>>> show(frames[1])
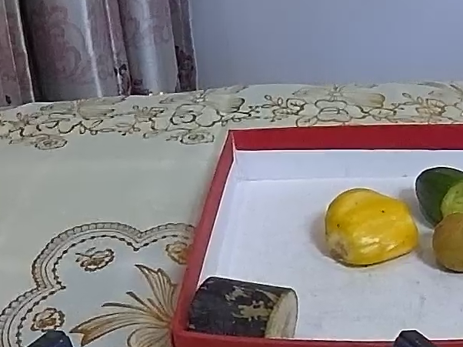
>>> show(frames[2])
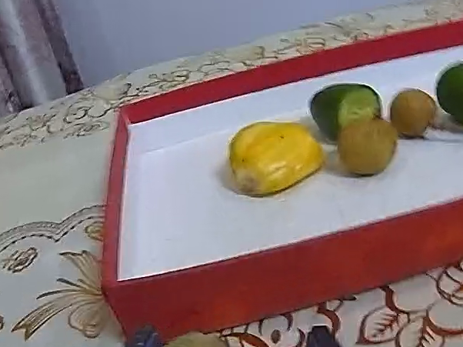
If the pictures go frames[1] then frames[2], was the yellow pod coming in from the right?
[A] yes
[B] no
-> A
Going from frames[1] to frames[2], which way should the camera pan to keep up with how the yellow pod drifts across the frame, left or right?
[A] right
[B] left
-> B
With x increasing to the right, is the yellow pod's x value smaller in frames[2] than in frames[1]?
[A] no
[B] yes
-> B
